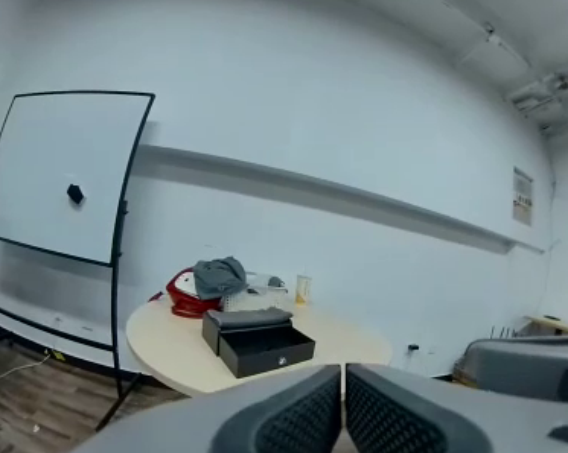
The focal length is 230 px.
Input: What's the depth to the spot at (305, 213)?
Output: Roughly 4.7 ft.
Input: In terms of depth, which comes first from the camera: the spot at (428, 266) or the spot at (233, 327)?
Output: The spot at (233, 327).
Input: Would the spot at (291, 342) be more than 4 ft from the camera in this shot? (Y/N)
Output: N.
